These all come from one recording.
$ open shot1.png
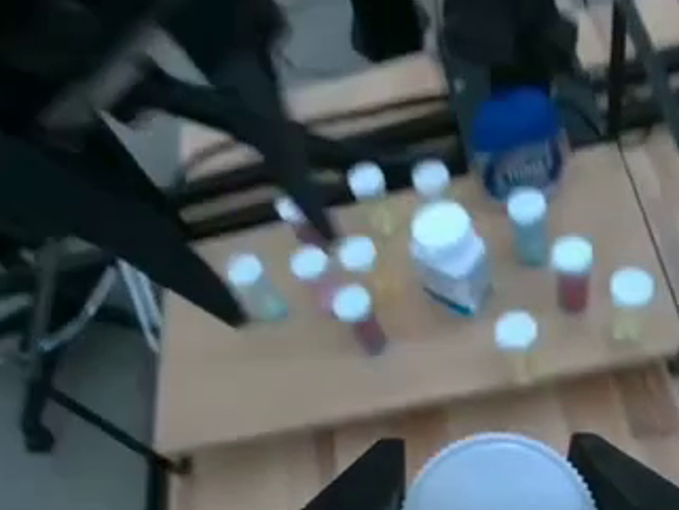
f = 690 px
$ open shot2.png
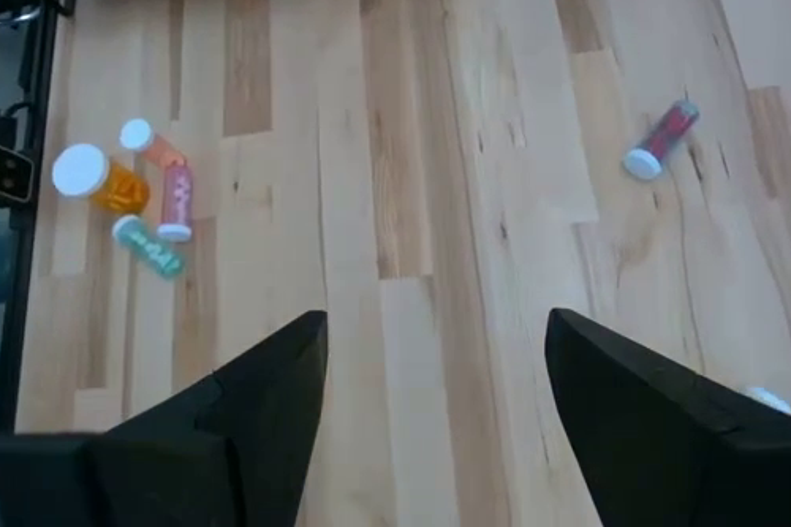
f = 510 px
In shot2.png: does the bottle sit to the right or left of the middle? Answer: Left.
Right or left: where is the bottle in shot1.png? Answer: Right.
